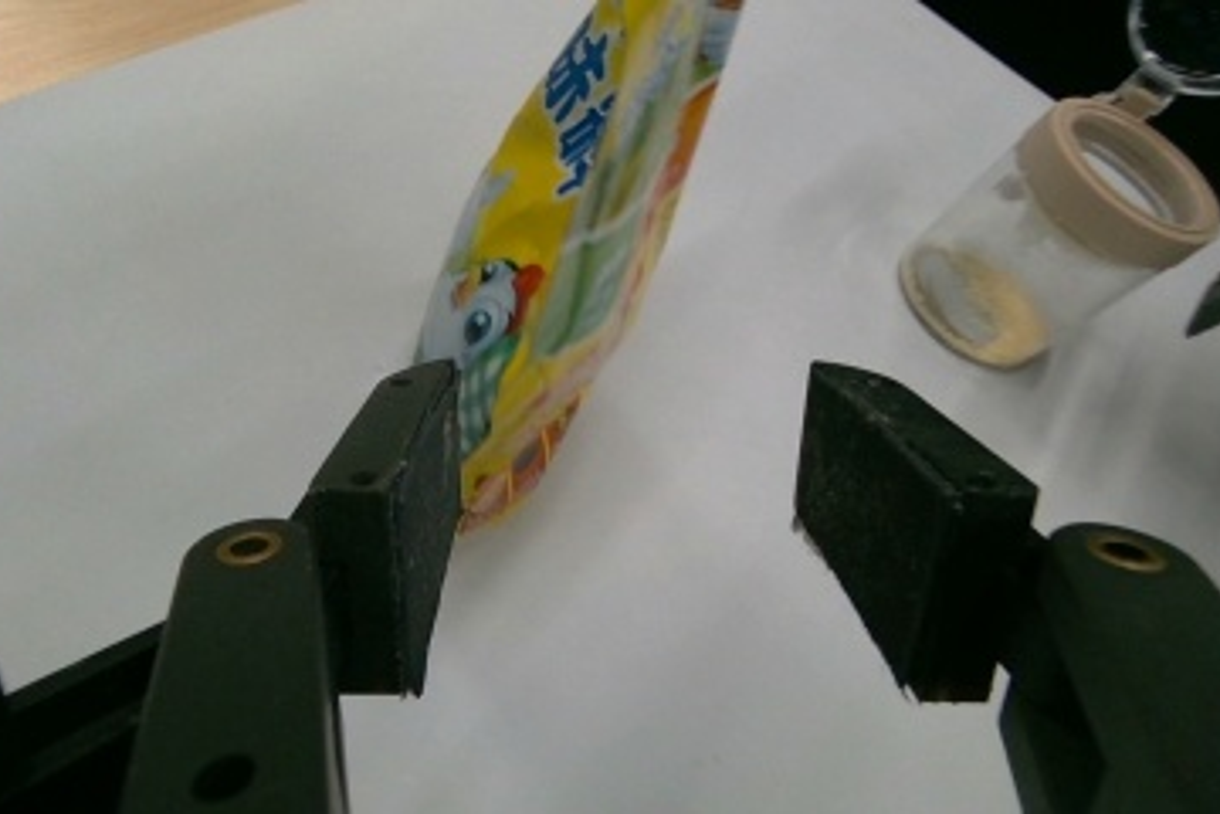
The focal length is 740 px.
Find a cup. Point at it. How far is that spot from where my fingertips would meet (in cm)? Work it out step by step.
Where the fingertips would meet: pixel (624, 420), depth ≈ 11.2 cm
Cup: pixel (1089, 211), depth ≈ 27.9 cm
Forward = object depth - fingertip depth = 27.9 - 11.2 = 16.7 cm
Right of the fingertips ≈ 19.3 cm
Down from the fingertips ≈ -7.7 cm
Total distance = √(forward² + right² + down²) = √(16.7² + 19.3² + (-7.7)²) = 26.7 cm
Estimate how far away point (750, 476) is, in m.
0.275
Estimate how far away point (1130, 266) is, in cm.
28.5
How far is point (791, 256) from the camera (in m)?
0.346
